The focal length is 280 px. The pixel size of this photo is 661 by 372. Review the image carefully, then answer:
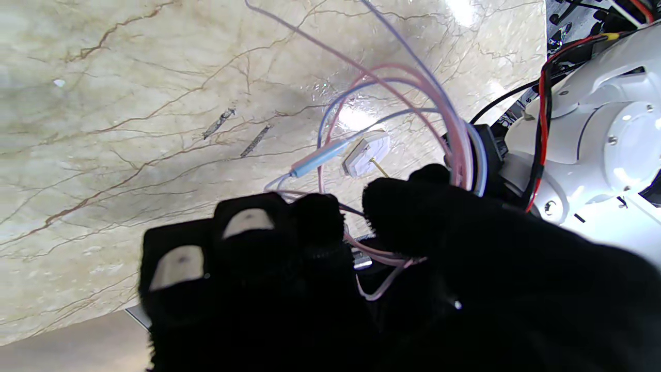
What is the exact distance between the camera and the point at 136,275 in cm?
36.5

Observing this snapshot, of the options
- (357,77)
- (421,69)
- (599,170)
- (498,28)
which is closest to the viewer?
(599,170)

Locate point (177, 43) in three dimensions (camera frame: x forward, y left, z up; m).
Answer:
(0.198, 0.108, 0.101)

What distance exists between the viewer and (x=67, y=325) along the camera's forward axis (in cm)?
35.7

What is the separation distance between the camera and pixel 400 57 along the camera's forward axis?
0.356 m

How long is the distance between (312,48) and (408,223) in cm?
24.2

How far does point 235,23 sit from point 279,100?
0.294 ft

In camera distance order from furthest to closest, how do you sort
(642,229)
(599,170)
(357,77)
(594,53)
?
(642,229) → (357,77) → (594,53) → (599,170)

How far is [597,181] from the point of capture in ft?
0.717

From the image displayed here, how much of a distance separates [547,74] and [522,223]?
0.249m

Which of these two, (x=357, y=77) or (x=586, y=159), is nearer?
(x=586, y=159)

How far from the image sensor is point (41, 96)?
0.571 feet

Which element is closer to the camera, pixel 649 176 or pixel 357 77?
pixel 649 176

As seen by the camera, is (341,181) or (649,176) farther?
(341,181)

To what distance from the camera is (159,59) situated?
19.9 centimetres

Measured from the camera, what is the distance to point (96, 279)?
1.072ft

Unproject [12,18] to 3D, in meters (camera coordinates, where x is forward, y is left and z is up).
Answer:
(0.143, 0.166, 0.088)

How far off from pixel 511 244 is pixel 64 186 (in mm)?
303

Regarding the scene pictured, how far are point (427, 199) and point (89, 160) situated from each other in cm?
26.3

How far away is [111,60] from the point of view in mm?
182

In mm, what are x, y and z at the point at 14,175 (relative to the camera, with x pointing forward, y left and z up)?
(197, 226, 7)

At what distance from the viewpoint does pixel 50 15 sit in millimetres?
150

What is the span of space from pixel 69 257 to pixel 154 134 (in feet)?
0.547
